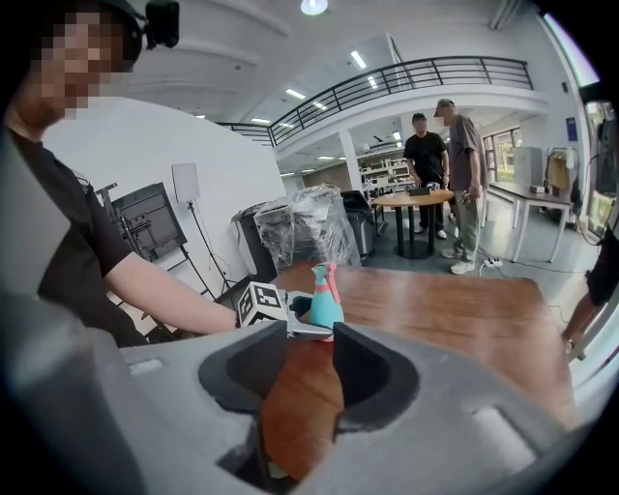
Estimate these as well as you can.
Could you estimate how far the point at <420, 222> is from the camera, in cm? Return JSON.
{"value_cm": 206.0}

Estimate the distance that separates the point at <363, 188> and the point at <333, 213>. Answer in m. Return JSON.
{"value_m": 3.048}

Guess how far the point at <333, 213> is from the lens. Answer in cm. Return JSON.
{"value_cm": 102.6}

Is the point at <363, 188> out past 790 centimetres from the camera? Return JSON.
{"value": false}

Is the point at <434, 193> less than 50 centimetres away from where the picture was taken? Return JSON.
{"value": false}

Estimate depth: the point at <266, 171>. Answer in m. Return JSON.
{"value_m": 2.355}

